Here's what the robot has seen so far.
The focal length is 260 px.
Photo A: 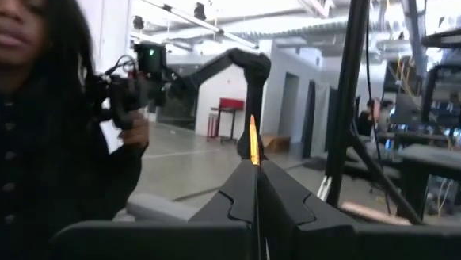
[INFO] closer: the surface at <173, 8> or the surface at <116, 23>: surface at <116, 23>
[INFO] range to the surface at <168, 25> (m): 5.58
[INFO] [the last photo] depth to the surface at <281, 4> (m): 4.48
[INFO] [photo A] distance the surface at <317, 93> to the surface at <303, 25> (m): 1.43
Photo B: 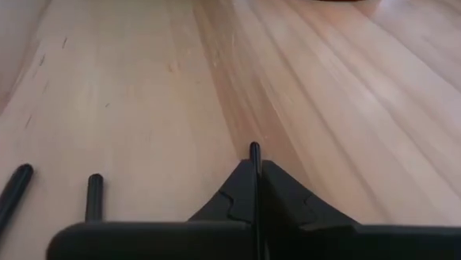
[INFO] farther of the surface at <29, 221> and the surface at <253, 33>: surface at <253, 33>
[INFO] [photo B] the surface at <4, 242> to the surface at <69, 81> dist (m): 0.09
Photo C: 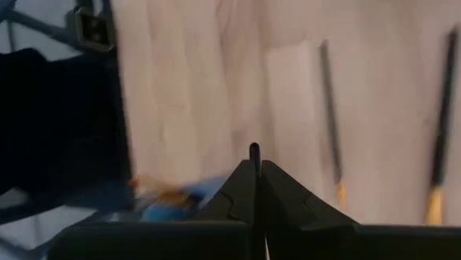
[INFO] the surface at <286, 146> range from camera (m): 0.26
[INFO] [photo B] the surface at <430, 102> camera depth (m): 0.16
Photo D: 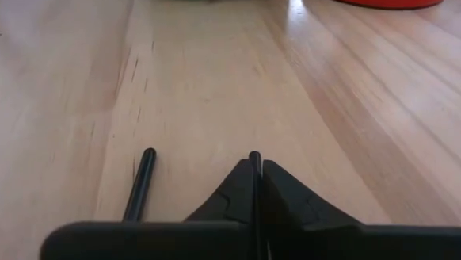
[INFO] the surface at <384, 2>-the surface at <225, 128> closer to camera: surface at <225, 128>
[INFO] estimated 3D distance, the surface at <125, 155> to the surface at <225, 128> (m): 0.05
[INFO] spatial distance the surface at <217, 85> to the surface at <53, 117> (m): 0.10
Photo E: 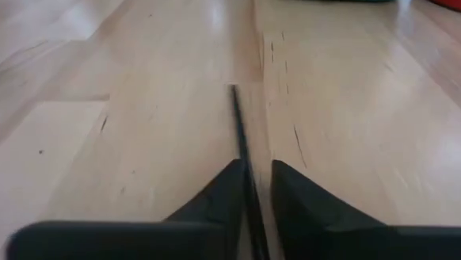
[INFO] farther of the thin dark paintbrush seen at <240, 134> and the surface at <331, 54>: surface at <331, 54>
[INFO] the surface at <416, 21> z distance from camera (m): 0.21
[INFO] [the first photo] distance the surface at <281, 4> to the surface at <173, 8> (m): 1.90
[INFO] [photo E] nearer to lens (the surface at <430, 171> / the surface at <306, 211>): surface at <306, 211>
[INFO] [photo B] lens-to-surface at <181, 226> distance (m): 0.03
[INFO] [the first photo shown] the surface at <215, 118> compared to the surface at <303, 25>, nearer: surface at <303, 25>
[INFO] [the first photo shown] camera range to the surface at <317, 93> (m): 5.41
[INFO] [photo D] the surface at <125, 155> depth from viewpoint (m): 0.13
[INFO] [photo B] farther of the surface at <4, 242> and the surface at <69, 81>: surface at <69, 81>
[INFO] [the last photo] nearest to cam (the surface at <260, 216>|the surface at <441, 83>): surface at <260, 216>
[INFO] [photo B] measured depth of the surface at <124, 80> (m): 0.15
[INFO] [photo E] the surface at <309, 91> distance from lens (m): 0.15
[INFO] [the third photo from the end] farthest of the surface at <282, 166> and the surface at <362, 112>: surface at <282, 166>
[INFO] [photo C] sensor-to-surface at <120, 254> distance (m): 0.04
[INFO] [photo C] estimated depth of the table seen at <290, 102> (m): 0.26
